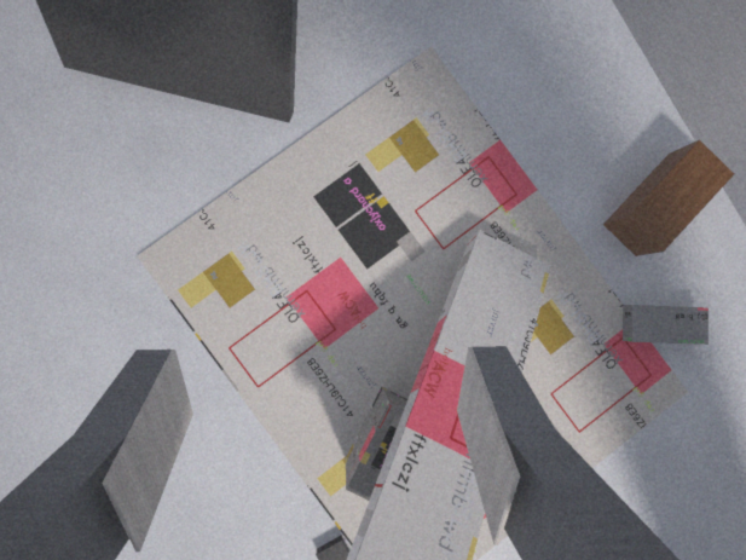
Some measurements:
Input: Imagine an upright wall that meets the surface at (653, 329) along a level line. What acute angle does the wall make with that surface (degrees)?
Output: 90
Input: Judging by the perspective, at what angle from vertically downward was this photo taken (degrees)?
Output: 5
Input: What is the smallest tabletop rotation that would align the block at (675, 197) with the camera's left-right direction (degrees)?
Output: 46
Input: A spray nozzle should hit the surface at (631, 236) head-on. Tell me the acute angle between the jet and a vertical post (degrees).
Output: 90
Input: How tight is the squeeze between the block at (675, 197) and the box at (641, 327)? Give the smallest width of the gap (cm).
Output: 3.7
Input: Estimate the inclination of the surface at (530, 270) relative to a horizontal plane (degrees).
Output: 23
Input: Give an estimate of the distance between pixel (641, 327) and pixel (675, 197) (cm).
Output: 9.2
